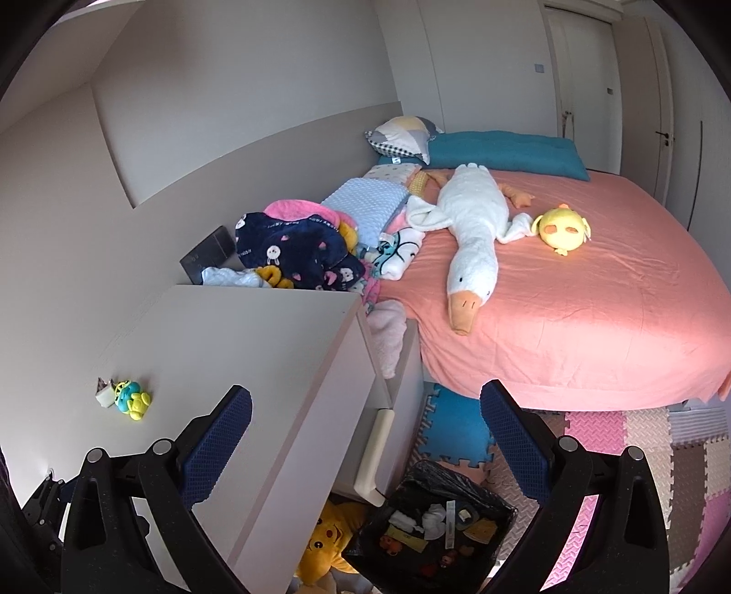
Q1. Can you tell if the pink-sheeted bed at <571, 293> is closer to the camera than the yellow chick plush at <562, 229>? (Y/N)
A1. Y

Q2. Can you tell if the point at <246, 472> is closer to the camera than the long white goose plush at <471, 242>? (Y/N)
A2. Y

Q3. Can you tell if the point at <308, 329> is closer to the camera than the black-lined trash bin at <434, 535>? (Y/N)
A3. Y

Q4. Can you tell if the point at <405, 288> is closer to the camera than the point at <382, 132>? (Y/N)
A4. Y

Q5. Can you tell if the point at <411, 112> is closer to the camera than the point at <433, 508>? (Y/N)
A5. N

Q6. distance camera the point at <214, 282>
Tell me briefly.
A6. The camera is 61.8cm from the point at <214, 282>.

